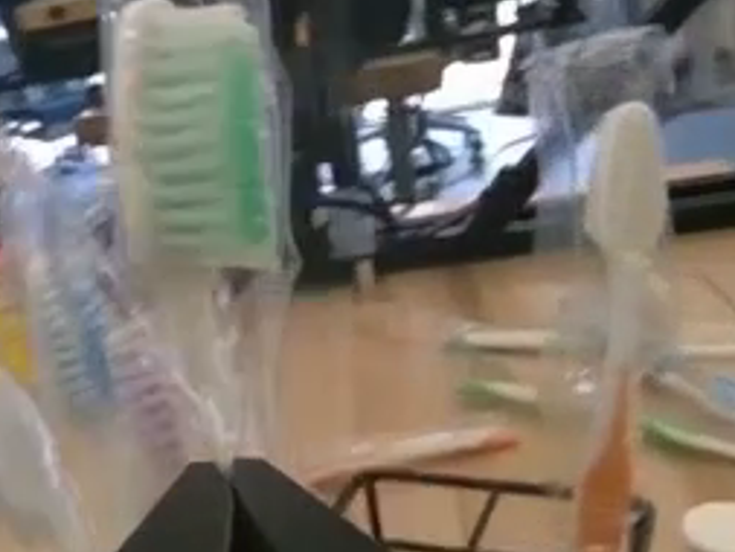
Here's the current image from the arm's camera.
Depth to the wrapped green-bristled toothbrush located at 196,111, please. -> Roughly 12 cm from the viewpoint.
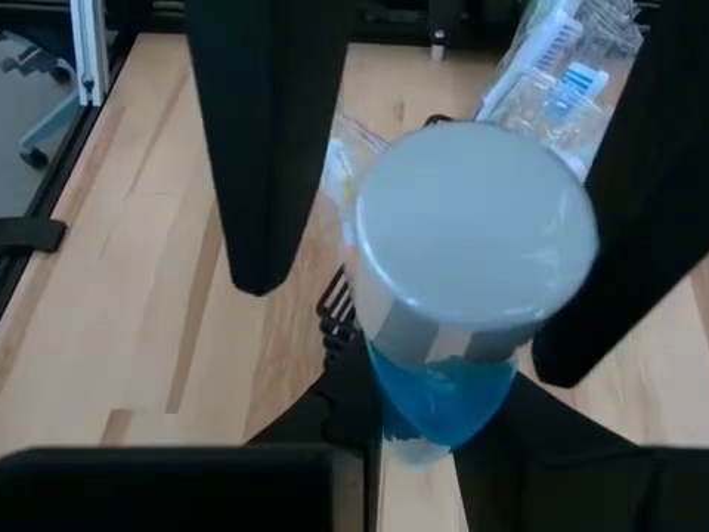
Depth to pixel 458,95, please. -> Roughly 45 cm from the viewpoint.
